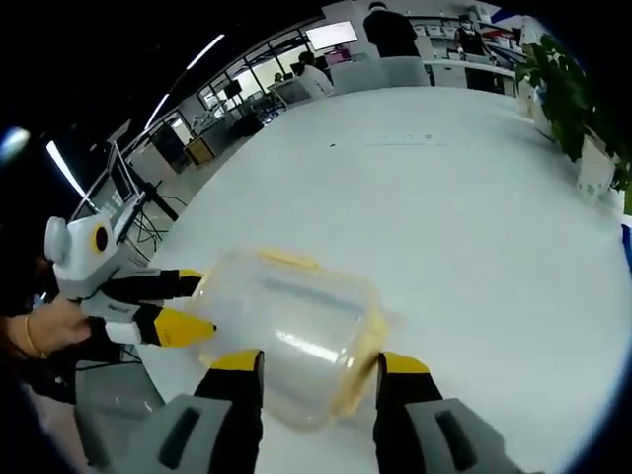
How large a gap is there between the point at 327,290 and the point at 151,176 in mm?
6445

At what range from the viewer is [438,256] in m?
0.19

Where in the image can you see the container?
(291, 331)

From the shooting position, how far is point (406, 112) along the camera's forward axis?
1.424 ft

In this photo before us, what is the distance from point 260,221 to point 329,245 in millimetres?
152

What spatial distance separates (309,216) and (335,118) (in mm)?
452

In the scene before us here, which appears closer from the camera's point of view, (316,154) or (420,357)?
(420,357)

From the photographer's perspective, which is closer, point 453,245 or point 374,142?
point 453,245

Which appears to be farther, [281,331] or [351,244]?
[351,244]

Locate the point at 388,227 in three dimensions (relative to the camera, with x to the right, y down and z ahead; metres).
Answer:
(0.085, -0.031, 0.238)

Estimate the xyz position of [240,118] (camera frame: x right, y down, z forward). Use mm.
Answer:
(-1844, -3224, 3972)

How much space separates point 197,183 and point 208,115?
205.7cm

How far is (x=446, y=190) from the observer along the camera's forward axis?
0.772ft

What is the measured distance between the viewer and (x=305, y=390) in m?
0.15

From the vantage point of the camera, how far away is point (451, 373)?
12.6 centimetres

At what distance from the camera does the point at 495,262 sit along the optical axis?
0.520 ft

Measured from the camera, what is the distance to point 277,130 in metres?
0.70

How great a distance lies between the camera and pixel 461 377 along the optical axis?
0.391ft
